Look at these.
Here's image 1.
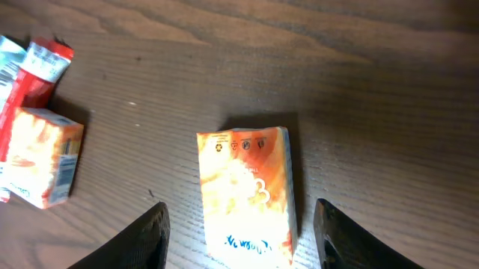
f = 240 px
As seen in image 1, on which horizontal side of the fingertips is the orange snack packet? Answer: left
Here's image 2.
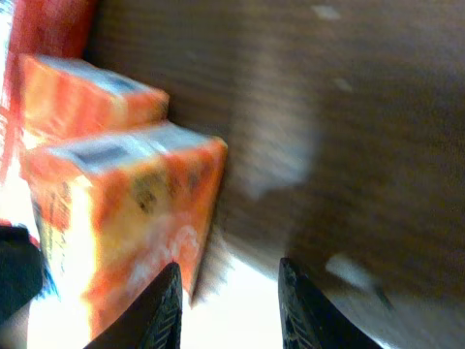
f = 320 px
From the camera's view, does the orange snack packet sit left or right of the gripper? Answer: left
